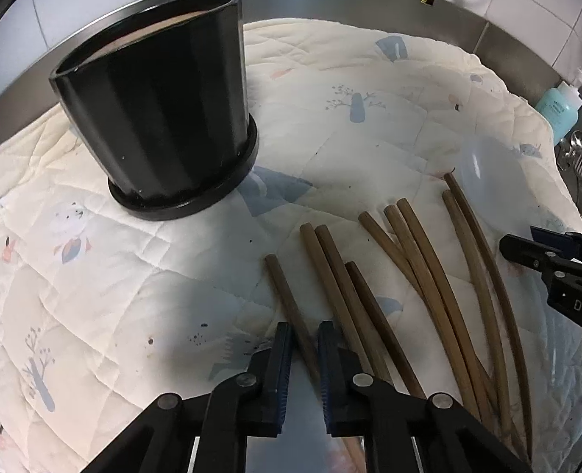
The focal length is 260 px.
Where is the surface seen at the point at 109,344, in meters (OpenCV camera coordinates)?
(-0.106, 0.059, 0.115)

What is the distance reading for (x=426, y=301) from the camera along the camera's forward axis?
0.423 ft

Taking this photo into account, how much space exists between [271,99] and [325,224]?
0.131m

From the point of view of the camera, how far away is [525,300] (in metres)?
0.129

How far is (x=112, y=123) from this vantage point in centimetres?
8.6

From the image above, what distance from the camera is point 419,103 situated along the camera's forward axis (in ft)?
0.715

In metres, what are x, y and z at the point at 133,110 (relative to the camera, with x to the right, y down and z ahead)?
(-0.065, -0.053, 0.084)

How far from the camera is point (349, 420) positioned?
60 mm

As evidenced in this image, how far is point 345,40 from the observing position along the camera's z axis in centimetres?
22.8

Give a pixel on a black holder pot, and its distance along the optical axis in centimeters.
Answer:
(158, 115), 9.3 centimeters

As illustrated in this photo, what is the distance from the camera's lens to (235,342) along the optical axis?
12.1 centimetres

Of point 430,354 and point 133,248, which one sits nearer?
point 430,354

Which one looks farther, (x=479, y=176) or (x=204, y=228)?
(x=479, y=176)

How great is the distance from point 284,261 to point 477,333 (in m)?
0.125

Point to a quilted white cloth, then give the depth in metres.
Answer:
(137, 289), 0.131 metres

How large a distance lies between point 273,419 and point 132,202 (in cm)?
14.2

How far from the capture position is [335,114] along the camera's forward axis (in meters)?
0.199

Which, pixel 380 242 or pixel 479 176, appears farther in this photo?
pixel 479 176

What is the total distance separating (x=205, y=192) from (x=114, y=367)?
4.56 inches
